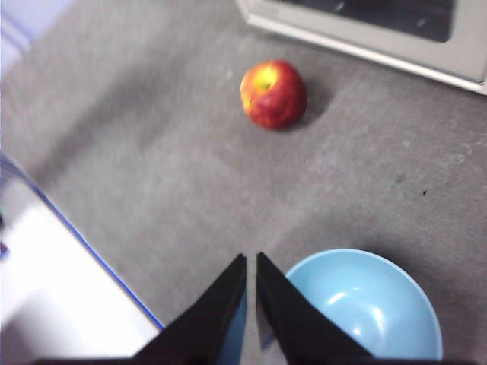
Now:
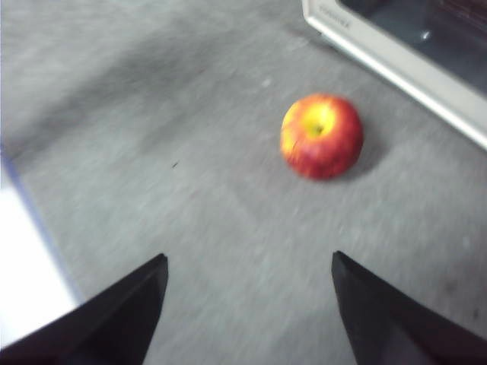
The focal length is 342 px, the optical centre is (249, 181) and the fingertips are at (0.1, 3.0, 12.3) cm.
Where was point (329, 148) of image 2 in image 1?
[276, 95]
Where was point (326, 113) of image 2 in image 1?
[270, 72]
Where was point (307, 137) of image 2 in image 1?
[259, 92]
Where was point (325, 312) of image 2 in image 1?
[305, 224]
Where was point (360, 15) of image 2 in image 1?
[289, 3]
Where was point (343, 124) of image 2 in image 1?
[283, 75]
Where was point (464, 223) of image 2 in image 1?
[402, 130]
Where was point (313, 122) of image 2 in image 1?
[262, 81]
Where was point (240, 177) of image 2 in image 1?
[222, 146]
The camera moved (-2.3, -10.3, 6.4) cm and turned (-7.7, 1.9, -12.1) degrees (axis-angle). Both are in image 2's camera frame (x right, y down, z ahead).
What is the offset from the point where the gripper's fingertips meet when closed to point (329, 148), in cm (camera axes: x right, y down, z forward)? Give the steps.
In image 1: (276, 95)
Lens distortion: small
With the camera's turn undone = (276, 95) rotated by (7.7, -1.9, 12.1) degrees = (289, 52)
Shift in y = 52 − 148 = -96 px
Pixels from centre = 52 − 181 = -129 px
Depth = (focal length × move down − pixels from centre × move ahead) ÷ shift = (342 × (-10.3) − (-129) × 6.4) ÷ (-96) = (-3522.6 − (-825.6)) ÷ (-96) = -2697 ÷ (-96) = 28.1 cm
Right of the camera = (x − centre x) × depth ÷ focal length = (329 − 249) × 28.1 ÷ 342 = 6.6 cm
Down from the camera = (y − centre y) × depth ÷ focal length = (148 − 181) × 28.1 ÷ 342 = -2.7 cm
Offset = (right, down, depth) − fingertips = (6.6, -2.7, 28.1) − (0.1, 3.0, 12.3) = (6.5, -5.7, 15.8) cm
Would the fingertips close on that exact spot? no
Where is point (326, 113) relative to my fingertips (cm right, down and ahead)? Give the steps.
In image 1: (270, 72)
Lens distortion: small
With the camera's turn undone = (270, 72) rotated by (7.7, -1.9, 12.1) degrees = (288, 26)
Shift in y = 26 − 113 = -87 px
Pixels from centre = 26 − 181 = -155 px
Depth = (focal length × move down − pixels from centre × move ahead) ÷ shift = (342 × (-10.3) − (-155) × 6.4) ÷ (-87) = (-3522.6 − (-992)) ÷ (-87) = -2530.6 ÷ (-87) = 29.1 cm
Right of the camera = (x − centre x) × depth ÷ focal length = (326 − 249) × 29.1 ÷ 342 = 6.6 cm
Down from the camera = (y − centre y) × depth ÷ focal length = (113 − 181) × 29.1 ÷ 342 = -5.8 cm
Offset = (right, down, depth) − fingertips = (6.6, -5.8, 29.1) − (0.1, 3.0, 12.3) = (6.5, -8.8, 16.8) cm
Would the fingertips close on that exact spot? no
